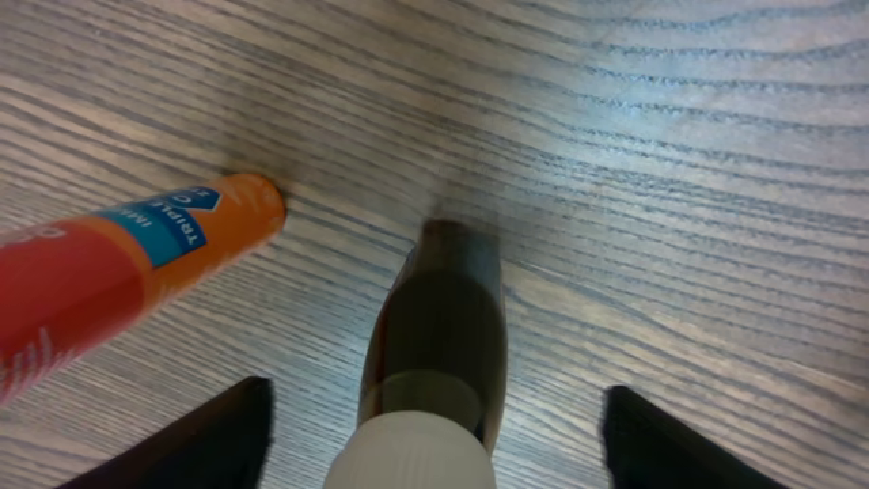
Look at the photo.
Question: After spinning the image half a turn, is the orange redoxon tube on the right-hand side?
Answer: Yes

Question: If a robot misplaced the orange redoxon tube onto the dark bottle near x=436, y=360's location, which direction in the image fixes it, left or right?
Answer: Left

